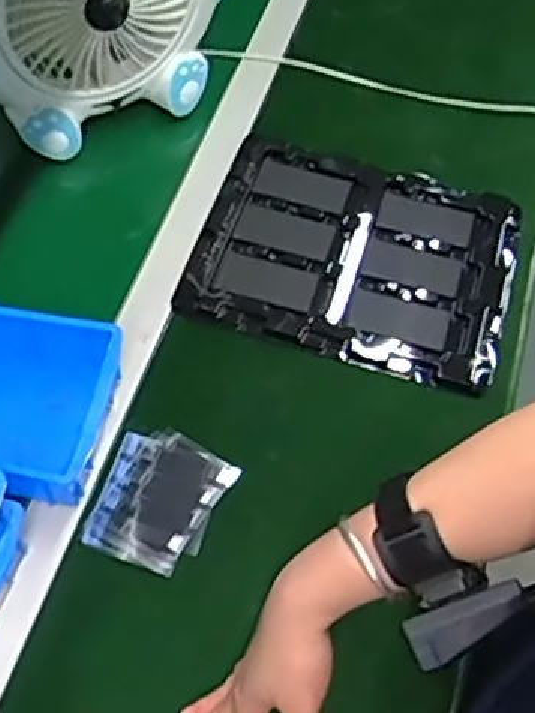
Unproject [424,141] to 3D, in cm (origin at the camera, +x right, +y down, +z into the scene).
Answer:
(19.1, -26.0, 106.4)

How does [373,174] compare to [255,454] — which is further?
[373,174]

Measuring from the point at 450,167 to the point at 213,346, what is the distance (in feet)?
1.588

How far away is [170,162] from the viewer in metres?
0.998

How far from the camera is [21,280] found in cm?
104.0

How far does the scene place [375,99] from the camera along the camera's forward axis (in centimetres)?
102.8

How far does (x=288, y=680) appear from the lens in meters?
0.519

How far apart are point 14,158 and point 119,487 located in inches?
15.58

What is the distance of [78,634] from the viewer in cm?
63.5

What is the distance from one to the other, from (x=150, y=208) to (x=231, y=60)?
0.651ft

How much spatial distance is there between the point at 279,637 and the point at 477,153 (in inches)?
28.68

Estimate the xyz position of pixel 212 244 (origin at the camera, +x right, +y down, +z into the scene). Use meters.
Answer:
(-0.052, -0.105, 0.833)

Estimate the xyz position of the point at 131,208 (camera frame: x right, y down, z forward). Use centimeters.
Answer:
(-15.8, -17.2, 102.9)

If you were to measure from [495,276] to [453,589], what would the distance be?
418 mm

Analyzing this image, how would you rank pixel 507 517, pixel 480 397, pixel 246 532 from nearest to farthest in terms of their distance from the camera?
pixel 507 517 → pixel 246 532 → pixel 480 397

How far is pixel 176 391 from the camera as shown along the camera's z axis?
744mm

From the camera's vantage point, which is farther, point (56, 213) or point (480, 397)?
point (56, 213)

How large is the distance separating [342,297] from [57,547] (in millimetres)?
331

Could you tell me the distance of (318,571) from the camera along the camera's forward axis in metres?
0.512

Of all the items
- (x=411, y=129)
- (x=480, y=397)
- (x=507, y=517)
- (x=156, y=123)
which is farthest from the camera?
(x=411, y=129)

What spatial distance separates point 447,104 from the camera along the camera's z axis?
1004 millimetres

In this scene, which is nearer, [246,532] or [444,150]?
[246,532]

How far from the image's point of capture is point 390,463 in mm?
723
